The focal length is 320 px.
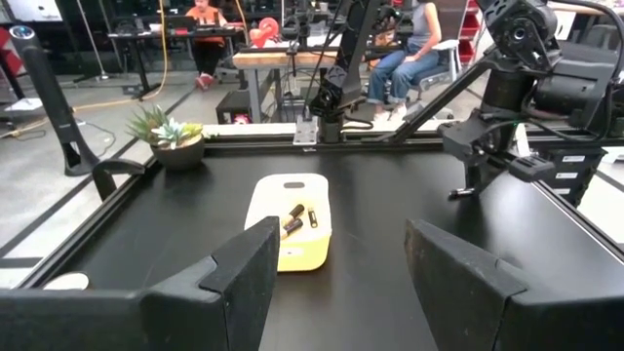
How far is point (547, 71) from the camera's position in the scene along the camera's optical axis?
389 mm

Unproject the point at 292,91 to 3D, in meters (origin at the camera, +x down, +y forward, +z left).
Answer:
(-0.878, 3.166, 0.223)

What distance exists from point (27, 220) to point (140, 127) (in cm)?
199.5

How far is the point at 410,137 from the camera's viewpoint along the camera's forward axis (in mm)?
733

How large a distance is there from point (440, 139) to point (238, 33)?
11.685 ft

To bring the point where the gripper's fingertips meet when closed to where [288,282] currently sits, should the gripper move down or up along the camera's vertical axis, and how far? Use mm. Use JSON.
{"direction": "down", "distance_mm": 108}

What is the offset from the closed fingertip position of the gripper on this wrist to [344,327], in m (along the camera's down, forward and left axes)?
(0.136, 0.220, -0.021)

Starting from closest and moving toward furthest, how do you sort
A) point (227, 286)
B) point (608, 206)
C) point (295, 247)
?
point (227, 286)
point (295, 247)
point (608, 206)

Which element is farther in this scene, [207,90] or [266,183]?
[207,90]

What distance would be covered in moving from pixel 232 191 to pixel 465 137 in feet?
1.290

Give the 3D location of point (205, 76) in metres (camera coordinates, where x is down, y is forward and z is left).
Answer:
(-1.378, 4.241, 1.483)

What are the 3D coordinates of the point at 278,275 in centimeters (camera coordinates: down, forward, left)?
(12.2, 39.7, 4.6)

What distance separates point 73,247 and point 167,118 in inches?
10.77

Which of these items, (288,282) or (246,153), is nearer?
(288,282)

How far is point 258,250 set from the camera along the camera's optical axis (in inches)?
3.10

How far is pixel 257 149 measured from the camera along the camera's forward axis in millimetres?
718

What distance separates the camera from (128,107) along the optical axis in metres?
3.742

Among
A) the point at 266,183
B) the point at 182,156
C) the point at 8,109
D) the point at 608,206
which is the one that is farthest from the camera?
the point at 8,109

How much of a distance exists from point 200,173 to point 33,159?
3.028 meters

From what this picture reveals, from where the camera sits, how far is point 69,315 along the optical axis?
0.035 m

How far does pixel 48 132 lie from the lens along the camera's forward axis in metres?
3.242

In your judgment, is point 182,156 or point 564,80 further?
point 182,156

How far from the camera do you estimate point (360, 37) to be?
56.8 centimetres

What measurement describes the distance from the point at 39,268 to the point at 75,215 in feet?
6.387

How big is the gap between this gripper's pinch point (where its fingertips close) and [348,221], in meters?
0.386

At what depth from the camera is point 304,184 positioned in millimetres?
496

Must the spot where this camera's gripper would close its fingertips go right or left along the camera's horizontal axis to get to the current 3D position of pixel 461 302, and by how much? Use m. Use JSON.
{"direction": "right", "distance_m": 0.024}
